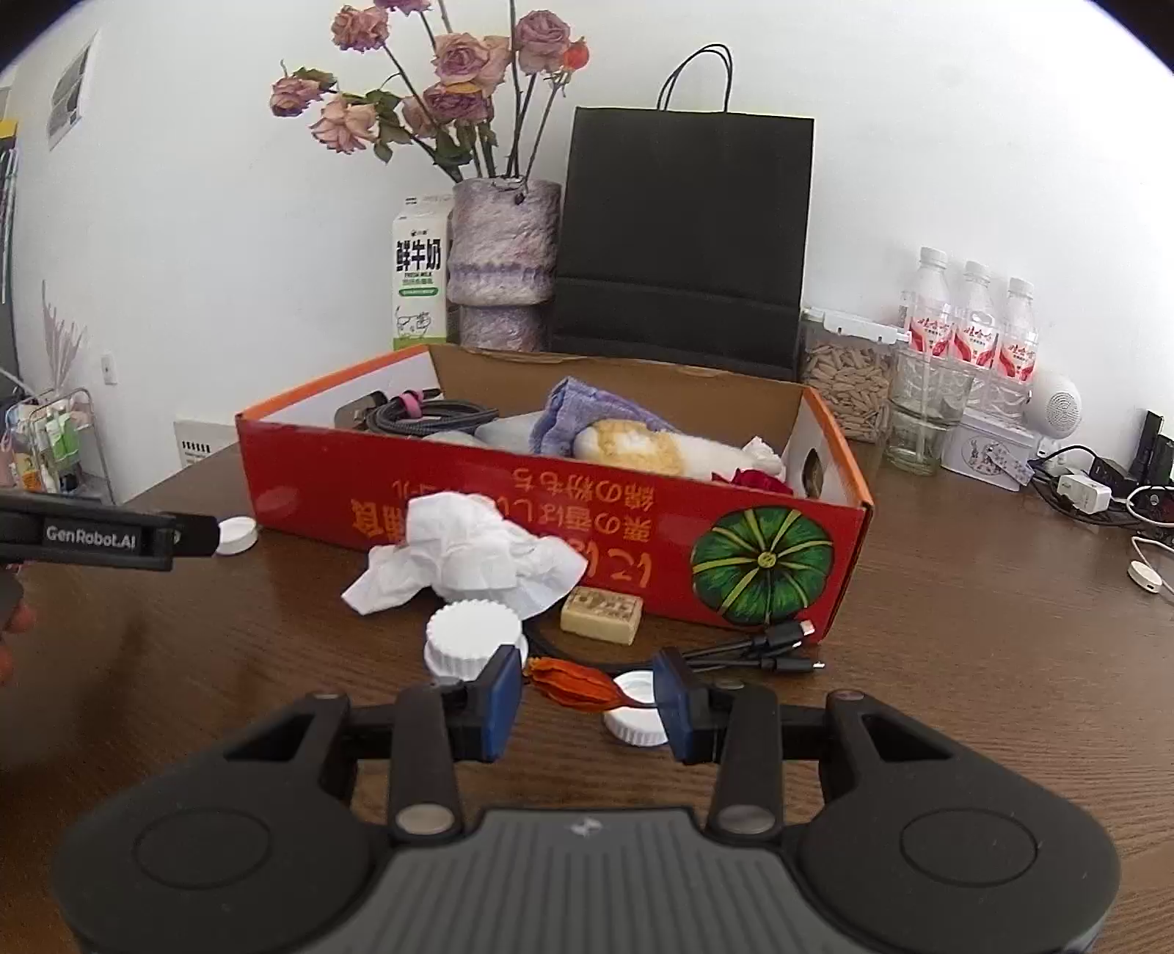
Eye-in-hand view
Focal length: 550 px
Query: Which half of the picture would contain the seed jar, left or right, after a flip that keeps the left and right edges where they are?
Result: right
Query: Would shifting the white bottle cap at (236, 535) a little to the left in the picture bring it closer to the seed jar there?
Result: no
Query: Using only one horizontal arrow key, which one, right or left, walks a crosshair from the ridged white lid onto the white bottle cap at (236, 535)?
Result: left
